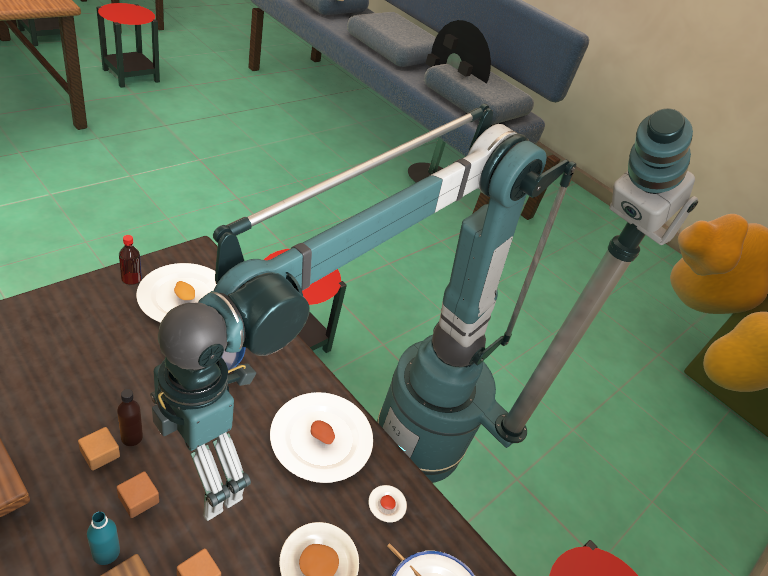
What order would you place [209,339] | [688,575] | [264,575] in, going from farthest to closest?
1. [688,575]
2. [264,575]
3. [209,339]

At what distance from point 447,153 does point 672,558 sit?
10.133 feet

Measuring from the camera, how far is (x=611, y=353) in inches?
132.96

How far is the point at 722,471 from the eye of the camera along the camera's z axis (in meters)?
2.93

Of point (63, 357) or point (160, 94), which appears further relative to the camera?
point (160, 94)

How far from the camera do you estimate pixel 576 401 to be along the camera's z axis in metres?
3.06

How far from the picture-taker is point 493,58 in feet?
12.68

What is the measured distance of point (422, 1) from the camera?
4124 mm

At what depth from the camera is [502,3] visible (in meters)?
3.69

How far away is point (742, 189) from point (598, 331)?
4.758 feet

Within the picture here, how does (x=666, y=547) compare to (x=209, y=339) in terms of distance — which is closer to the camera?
(x=209, y=339)

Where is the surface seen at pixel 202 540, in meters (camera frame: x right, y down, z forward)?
(-0.416, 0.579, 1.390)

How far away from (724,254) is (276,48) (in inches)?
161.00

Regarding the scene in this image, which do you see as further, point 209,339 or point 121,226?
point 121,226

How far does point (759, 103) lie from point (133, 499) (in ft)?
13.08

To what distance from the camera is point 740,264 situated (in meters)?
2.92

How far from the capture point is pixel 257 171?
3911 millimetres

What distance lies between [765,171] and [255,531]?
378.5 cm

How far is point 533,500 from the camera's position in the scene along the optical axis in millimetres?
2591

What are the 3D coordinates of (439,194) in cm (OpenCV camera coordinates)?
(9.4, -15.8, 102.7)

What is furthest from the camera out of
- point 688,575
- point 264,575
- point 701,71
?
point 701,71

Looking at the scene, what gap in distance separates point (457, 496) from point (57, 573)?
1.62 metres

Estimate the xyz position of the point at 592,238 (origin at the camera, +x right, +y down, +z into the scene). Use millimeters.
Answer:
(1444, -343, 4195)
